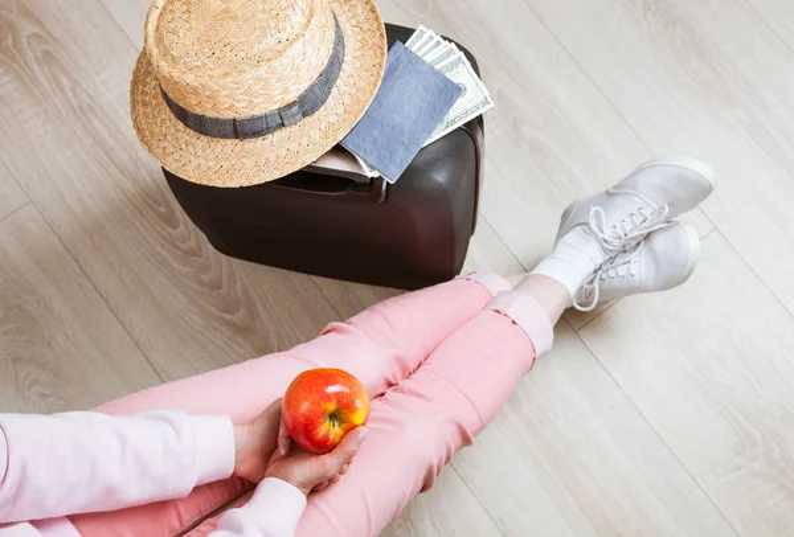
length the blue passport cover please
A. 0.2 feet
B. 0.4 feet
B. 0.4 feet
Find the true width of the suitcase at (353, 214).
A. 2.1 feet
B. 1.1 feet
C. 0.6 feet
D. 3.9 feet
B. 1.1 feet
Now find how far the white sneaker at (641, 203) is from the suitcase at (353, 214).
A. 0.7 feet
B. 1.3 feet
B. 1.3 feet
Across, is the blue passport cover bigger than 0.3 feet?
A. No
B. Yes
A. No
For a 0.49 feet opening, is the white sneaker at (641, 203) narrow enough?
A. Yes
B. No
A. Yes
